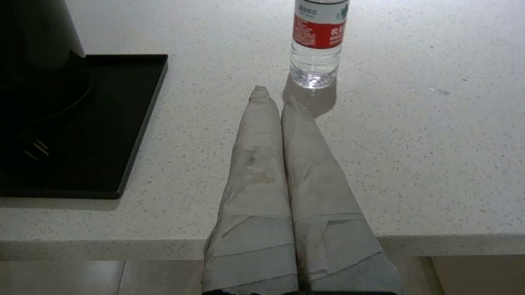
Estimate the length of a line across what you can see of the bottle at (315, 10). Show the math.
True span ≈ 5.9 cm
Endpoints: (294, 8), (347, 14)
Apparent span = √((347 − 294)² + (14 − 8)²) = 53 px
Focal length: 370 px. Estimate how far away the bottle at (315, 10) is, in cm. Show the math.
Depth = focal length × true span ÷ apparent span = 370 × 5.9 ÷ 53 = 41.2 cm
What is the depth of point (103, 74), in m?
0.491
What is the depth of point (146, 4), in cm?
65.3
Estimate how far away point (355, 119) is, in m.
0.421
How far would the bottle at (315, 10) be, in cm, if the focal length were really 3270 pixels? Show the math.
Depth = focal length × true span ÷ apparent span = 3270 × 5.9 ÷ 53 = 364.0 cm
